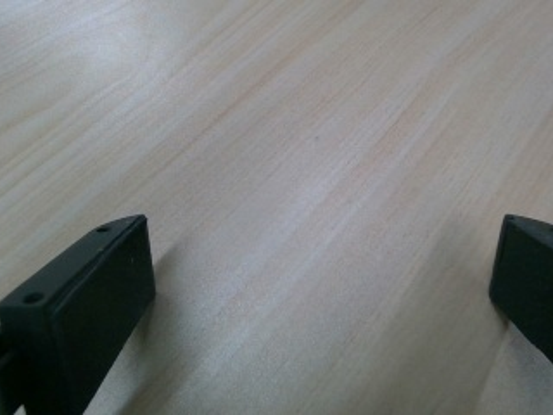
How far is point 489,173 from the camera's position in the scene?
115 millimetres

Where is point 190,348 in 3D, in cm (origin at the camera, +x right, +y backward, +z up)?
(-2.1, -9.3, -3.5)

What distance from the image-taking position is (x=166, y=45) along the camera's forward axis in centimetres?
14.3

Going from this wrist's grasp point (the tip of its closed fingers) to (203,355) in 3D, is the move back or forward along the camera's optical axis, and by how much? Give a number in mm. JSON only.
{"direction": "back", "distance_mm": 20}

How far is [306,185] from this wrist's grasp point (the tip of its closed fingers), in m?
0.013

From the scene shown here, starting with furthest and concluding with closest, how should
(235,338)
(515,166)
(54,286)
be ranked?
1. (515,166)
2. (235,338)
3. (54,286)

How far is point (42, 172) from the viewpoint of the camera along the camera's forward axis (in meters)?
0.118

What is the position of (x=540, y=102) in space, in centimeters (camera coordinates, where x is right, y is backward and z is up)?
(9.2, -12.8, 3.6)

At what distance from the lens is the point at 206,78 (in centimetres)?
13.5

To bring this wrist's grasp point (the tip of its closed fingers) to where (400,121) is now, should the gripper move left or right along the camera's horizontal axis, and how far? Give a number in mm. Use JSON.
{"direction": "right", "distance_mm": 29}

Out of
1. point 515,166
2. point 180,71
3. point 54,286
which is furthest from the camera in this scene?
point 180,71

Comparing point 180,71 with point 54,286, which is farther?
point 180,71

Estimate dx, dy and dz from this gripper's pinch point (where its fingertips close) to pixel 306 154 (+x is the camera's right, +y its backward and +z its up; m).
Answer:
(-0.003, -0.007, 0.023)

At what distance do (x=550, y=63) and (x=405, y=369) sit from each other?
126 mm

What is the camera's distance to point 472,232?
0.348 feet

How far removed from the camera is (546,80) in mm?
133

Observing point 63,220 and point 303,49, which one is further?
point 303,49

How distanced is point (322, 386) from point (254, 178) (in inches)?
2.38

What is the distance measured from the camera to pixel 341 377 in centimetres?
9.0

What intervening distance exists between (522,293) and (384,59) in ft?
0.318

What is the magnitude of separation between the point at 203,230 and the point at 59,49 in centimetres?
9.8

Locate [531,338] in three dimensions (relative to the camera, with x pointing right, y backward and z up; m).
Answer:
(0.050, -0.073, -0.026)

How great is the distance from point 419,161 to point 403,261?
0.034 metres

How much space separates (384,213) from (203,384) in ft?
0.219

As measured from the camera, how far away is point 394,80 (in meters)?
0.133

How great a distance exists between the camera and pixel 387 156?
11.8 centimetres

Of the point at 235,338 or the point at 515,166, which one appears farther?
the point at 515,166
